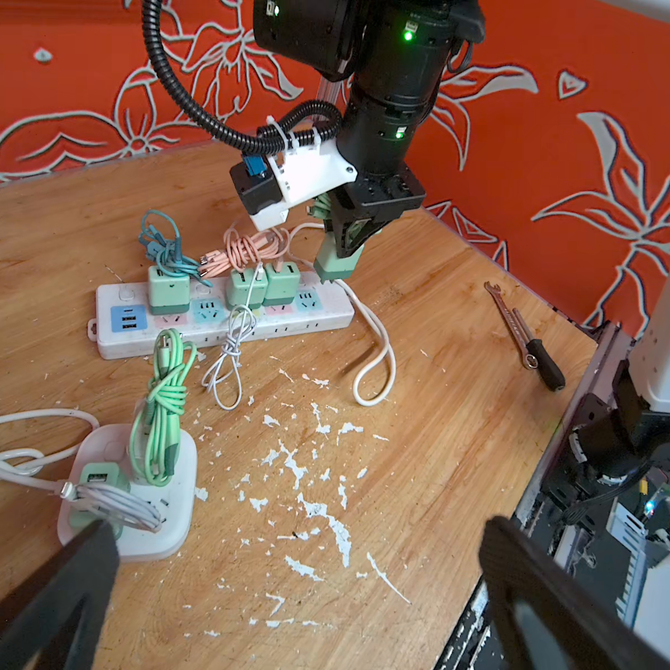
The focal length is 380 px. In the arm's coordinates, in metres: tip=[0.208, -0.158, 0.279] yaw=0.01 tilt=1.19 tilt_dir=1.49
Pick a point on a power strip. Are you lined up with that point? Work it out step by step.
Power strip: at (124, 329)
Spot straight below the gripper: (219, 629)
Offset right in the picture ≈ -0.131 m
Offset up in the picture ≈ 0.235 m
Picture right, in the arm's axes = (cos(yaw), sin(yaw)) = (cos(0.01), sin(0.01)) = (1.000, 0.010)
Picture up, in the arm's axes = (-sin(yaw), cos(yaw)) = (-0.010, 1.000)
Move = offset right · picture right + offset up · picture up = -0.131 · (1.000, 0.010) + 0.235 · (-0.010, 1.000) = (-0.133, 0.234) m
New position = tip + move = (0.208, -0.158) + (-0.133, 0.234) = (0.075, 0.076) m
Length of the move = √((-0.133)² + 0.234²) = 0.269 m
Lined up (within 0.02 m)? 0.269 ≥ 0.02, so no
